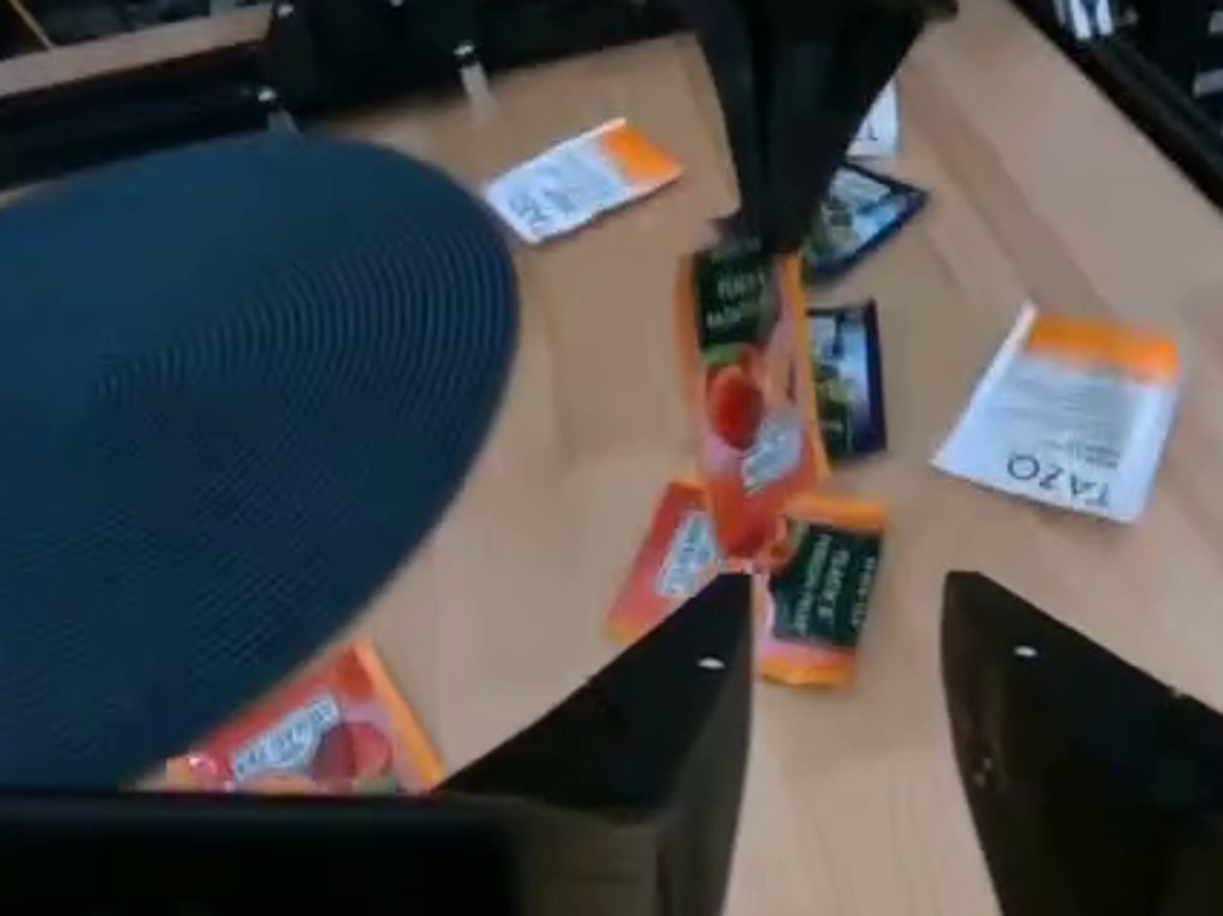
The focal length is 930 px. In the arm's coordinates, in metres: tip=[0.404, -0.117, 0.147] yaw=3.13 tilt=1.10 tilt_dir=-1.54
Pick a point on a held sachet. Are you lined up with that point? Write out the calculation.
Held sachet: pixel (742, 403)
Where the gripper would land, going straight down: below the picture
Error right in the picture: about -0.019 m
Error up in the picture: about 0.117 m
Picture right, in the arm's axes = (cos(yaw), sin(yaw)) = (cos(3.13), sin(3.13)) = (-1.000, 0.012)
Picture up, in the arm's axes = (-sin(yaw), cos(yaw)) = (-0.012, -1.000)
Move = error right * picture right + error up * picture up = -0.019 * (-1.000, 0.012) + 0.117 * (-0.012, -1.000) = (0.018, -0.117) m
Goal = tip + move = (0.404, -0.117) + (0.018, -0.117) = (0.422, -0.234) m
Length of the move = sqrt(0.018^2 + (-0.117)^2) = 0.118 m
Lined up (within 0.02 m)? 0.118 >= 0.02, so no
